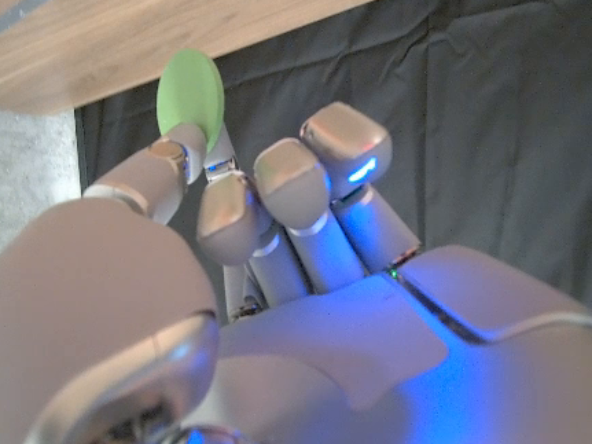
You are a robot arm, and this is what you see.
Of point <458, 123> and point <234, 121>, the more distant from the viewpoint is point <234, 121>.
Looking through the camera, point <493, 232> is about 47 cm away.
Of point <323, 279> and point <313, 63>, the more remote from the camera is point <313, 63>.
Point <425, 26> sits 48 cm from the camera.
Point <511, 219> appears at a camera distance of 46 cm.
